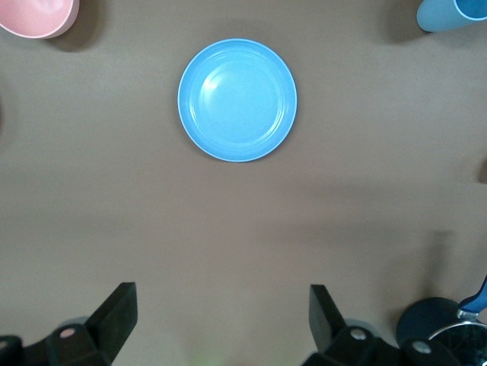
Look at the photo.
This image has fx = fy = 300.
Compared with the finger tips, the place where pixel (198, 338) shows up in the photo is lower.
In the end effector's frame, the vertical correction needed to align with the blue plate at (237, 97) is 17 cm up.
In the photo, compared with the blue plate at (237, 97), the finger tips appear lower.
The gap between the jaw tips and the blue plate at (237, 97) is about 39 cm.
